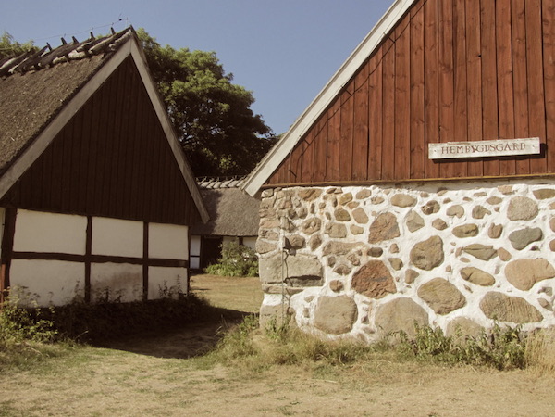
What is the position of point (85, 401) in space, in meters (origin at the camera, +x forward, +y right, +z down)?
(5.89, -1.90, 1.91)

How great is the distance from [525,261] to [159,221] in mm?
7579

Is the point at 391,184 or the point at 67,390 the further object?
the point at 391,184

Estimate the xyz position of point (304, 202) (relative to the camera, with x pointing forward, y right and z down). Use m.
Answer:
(8.05, 0.37, -0.08)

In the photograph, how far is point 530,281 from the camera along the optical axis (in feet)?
22.1

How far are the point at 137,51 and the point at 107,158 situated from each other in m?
2.32

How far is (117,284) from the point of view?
37.0 feet

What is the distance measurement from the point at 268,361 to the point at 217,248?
20.5 metres

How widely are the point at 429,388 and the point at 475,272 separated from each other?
1.76 meters

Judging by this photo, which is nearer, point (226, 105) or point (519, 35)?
point (519, 35)

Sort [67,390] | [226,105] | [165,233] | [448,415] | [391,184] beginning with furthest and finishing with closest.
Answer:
[226,105]
[165,233]
[391,184]
[67,390]
[448,415]

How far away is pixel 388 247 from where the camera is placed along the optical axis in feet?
24.5

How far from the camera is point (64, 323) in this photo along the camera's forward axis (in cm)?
973

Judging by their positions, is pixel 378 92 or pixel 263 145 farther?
pixel 263 145

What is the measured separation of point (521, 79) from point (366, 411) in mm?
4438

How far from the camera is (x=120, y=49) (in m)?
11.4

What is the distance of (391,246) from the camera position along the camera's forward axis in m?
7.45

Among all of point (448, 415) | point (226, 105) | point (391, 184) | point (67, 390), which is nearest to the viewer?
point (448, 415)

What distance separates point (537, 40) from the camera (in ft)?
23.5

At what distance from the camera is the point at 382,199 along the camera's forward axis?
761 centimetres

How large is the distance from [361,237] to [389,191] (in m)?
0.69

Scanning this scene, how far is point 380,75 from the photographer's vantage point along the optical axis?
25.8 feet

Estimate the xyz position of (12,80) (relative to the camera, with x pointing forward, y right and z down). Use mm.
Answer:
(12133, -5395, -2608)
